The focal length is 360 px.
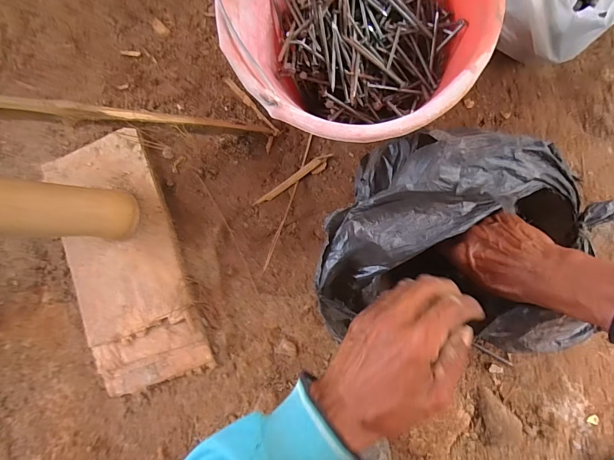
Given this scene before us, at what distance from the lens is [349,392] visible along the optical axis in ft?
0.84

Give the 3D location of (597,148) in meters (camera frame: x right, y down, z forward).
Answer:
(0.335, -0.094, 0.388)

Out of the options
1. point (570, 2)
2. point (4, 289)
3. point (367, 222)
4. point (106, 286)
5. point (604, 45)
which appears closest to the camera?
point (367, 222)

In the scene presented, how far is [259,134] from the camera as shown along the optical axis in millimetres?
482

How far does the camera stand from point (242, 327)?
488 mm

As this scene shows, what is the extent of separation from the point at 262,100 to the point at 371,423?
0.892 ft

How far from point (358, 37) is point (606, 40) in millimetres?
297

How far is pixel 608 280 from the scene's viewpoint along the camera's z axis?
26.2 cm

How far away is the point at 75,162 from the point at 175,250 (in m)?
0.20

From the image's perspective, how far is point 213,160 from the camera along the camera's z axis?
501 millimetres

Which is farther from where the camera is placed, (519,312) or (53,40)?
(53,40)

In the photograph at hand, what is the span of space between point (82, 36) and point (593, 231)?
74.1cm

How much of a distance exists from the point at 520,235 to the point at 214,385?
417 millimetres

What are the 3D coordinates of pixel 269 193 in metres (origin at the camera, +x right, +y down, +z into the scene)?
(-0.049, -0.049, 0.484)

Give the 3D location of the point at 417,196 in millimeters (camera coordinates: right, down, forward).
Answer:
(84, -25, 267)

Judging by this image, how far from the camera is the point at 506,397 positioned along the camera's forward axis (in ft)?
1.30

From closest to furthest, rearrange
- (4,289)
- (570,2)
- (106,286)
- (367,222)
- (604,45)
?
(367,222) → (570,2) → (604,45) → (106,286) → (4,289)

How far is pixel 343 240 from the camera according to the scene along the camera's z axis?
273mm

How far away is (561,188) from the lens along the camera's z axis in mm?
297

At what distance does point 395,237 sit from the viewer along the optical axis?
270mm

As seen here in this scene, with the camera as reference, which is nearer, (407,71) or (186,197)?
(407,71)

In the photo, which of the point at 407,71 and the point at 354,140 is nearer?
the point at 354,140

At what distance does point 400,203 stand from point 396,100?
0.528 feet
